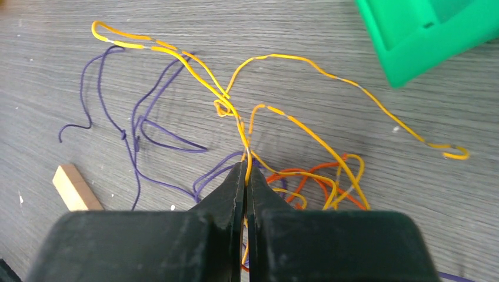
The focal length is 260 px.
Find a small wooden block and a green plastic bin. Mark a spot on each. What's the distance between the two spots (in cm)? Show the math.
Small wooden block: pixel (80, 200), depth ~ 25.2 cm
Green plastic bin: pixel (423, 30), depth ~ 9.2 cm
Offset across the image ~ 25.3 cm
Depth offset = 25.2 - 9.2 = 16.0 cm
Straight-line distance = sqrt(offset across the image**2 + depth offset**2) = sqrt(25.3**2 + 16.0**2) = 29.9 cm
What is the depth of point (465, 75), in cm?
12.4
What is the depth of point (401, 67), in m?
0.104
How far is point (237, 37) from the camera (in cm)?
18.7
